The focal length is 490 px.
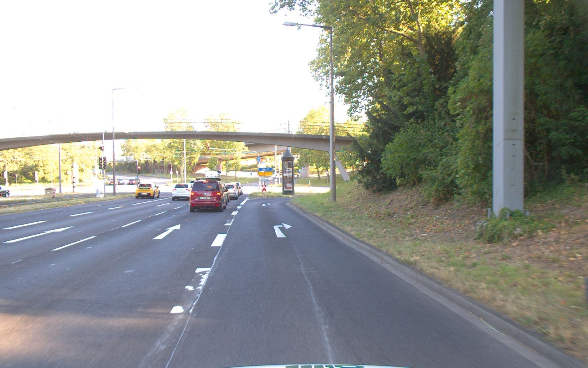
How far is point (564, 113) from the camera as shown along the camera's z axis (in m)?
11.2

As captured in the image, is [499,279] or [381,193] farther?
[381,193]

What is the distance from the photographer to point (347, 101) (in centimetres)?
3256

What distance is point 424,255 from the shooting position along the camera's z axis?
919 centimetres

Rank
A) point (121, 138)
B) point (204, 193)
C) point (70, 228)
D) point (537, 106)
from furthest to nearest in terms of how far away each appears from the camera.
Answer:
point (121, 138) → point (204, 193) → point (70, 228) → point (537, 106)

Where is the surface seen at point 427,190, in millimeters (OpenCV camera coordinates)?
(4238, 298, 16262)

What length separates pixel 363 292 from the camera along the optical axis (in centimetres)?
704

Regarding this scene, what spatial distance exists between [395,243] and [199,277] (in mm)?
4719

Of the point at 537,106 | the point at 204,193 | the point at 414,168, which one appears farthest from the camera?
the point at 204,193

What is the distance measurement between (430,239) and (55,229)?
41.5 ft

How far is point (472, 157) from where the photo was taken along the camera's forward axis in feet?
40.7

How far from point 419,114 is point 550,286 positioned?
17.1 meters

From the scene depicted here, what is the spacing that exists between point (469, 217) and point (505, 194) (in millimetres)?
3235

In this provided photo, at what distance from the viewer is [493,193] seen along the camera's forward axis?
1207 centimetres

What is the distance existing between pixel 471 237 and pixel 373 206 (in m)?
10.3

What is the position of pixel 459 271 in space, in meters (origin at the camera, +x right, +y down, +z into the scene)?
(2.35, 1.26, 7.25)

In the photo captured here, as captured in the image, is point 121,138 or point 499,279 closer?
point 499,279

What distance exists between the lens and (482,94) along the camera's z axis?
12.4 m

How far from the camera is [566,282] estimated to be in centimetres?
624

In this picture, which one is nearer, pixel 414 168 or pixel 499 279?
pixel 499 279

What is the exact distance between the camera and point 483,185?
1230 cm

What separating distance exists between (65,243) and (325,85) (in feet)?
119

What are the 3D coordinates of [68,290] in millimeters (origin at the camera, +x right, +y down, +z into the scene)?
(-3402, 1535, 7298)
